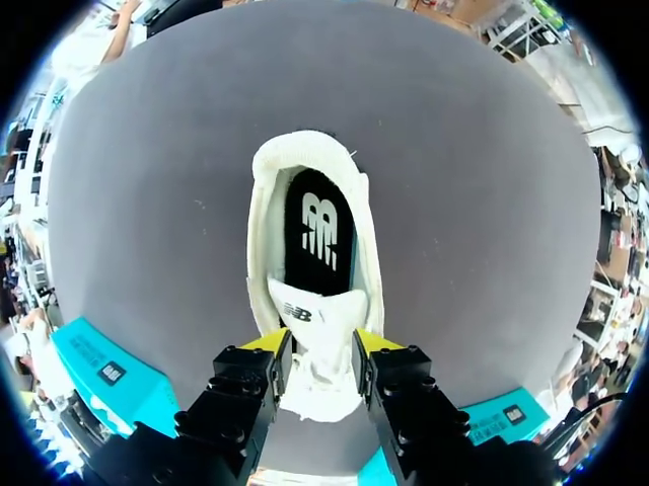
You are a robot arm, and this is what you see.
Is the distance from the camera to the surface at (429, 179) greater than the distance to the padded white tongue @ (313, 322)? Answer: yes
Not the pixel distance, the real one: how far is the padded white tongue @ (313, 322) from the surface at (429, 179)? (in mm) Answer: 178
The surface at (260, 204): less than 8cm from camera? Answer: no
